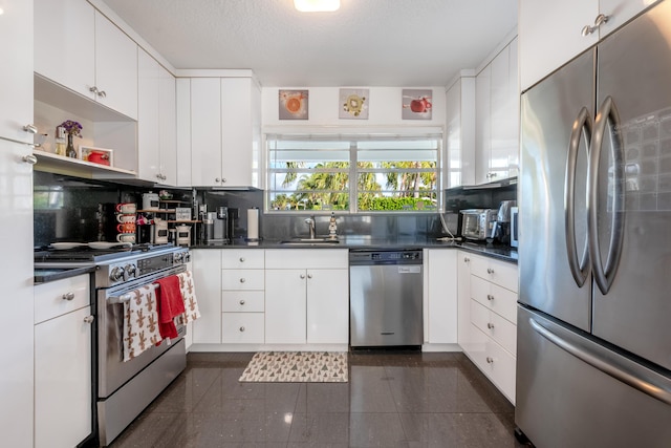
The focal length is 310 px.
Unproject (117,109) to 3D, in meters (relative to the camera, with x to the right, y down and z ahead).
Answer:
(-1.47, -0.77, 2.08)

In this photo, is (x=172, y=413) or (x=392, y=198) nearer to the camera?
(x=172, y=413)

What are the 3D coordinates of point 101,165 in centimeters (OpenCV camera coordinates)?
(-151, -38, 199)

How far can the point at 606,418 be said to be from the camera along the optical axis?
1101 millimetres

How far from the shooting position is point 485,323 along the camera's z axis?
7.11ft

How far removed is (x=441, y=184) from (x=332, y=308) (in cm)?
178

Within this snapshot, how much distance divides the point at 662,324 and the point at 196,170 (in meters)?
3.06

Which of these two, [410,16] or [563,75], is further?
[410,16]

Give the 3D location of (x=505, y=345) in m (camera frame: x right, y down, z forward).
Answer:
(1.05, 0.75, 1.90)

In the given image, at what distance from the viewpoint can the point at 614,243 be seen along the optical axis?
1.06 meters

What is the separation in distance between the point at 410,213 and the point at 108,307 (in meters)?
2.66

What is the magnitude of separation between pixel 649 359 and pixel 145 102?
3.14 m

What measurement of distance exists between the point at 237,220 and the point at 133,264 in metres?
1.47

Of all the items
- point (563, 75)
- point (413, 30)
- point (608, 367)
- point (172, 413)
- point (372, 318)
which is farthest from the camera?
point (372, 318)

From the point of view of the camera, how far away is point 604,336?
1.13 metres

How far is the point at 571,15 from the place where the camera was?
1.27 meters

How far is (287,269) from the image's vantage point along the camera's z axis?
263 cm

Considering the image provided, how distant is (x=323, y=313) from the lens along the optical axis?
264 cm

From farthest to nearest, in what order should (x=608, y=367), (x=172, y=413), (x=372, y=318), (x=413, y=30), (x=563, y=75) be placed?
(x=372, y=318)
(x=413, y=30)
(x=172, y=413)
(x=563, y=75)
(x=608, y=367)

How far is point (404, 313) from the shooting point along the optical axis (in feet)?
8.69

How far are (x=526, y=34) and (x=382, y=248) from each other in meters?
1.68

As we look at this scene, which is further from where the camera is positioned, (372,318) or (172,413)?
(372,318)

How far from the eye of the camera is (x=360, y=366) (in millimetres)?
2434
